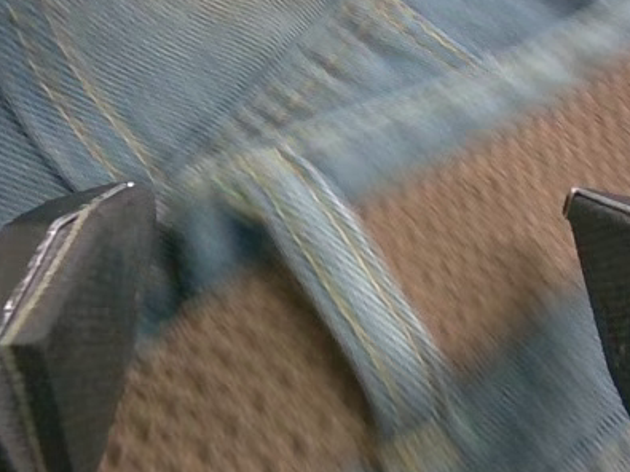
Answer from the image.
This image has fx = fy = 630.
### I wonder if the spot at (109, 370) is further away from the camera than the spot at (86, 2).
no

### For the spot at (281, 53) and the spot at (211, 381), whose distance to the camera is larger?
spot at (281, 53)

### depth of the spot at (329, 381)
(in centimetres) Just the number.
9.1

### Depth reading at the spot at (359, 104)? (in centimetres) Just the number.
12.7

